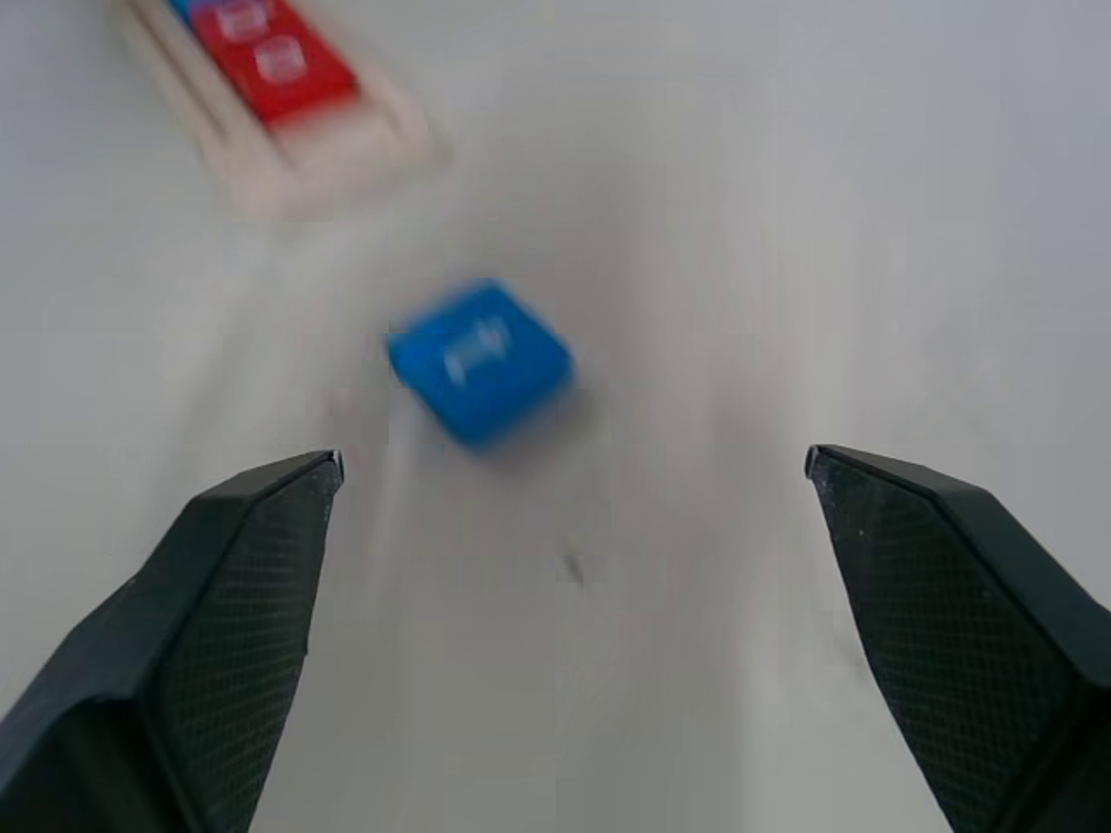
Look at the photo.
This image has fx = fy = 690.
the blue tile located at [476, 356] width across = 3.3 cm.
